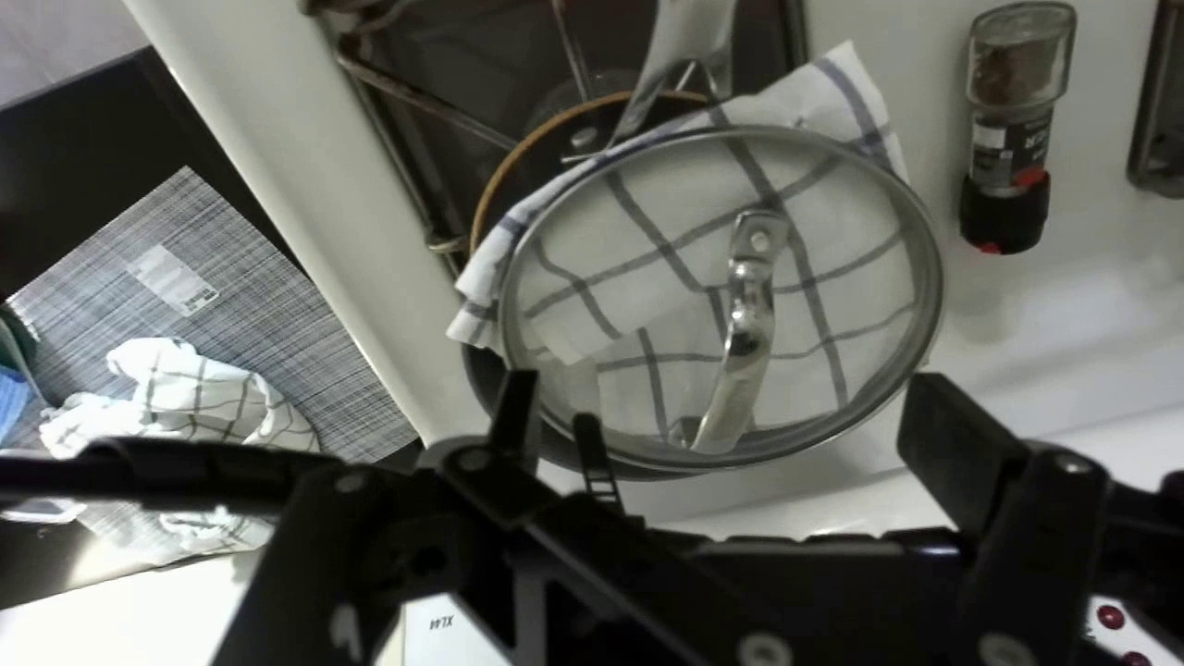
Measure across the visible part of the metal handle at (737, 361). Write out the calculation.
True size ≈ 8.7 cm
Opposite edges: (719, 452), (767, 212)
Apparent size = √((767 - 719)² + (452 - 212)²) = 245 px
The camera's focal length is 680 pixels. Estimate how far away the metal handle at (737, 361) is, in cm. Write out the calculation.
Depth = focal length · true size / apparent size = 680 · 8.7 / 245 = 24.1 cm
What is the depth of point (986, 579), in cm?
8.2
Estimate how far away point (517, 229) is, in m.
0.234
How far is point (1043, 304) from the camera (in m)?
0.432
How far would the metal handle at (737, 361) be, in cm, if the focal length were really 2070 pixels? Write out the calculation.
Depth = focal length · true size / apparent size = 2070 · 8.7 / 245 = 73.5 cm
